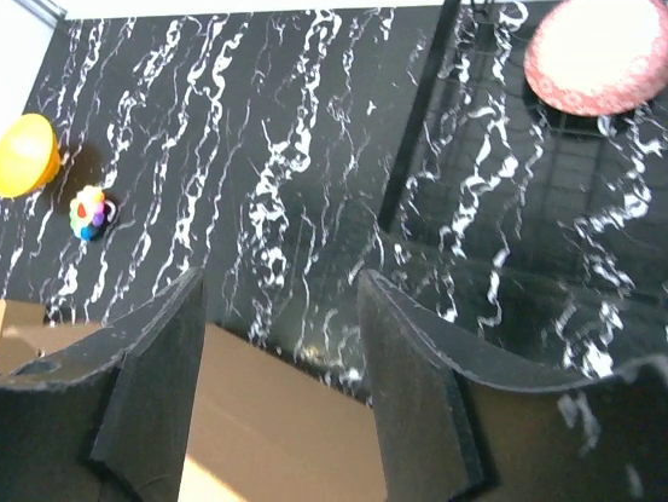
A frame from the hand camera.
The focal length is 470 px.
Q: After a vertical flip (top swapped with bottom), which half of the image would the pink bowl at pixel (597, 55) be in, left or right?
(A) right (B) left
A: A
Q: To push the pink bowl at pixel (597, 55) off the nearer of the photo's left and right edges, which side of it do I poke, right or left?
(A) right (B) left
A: B
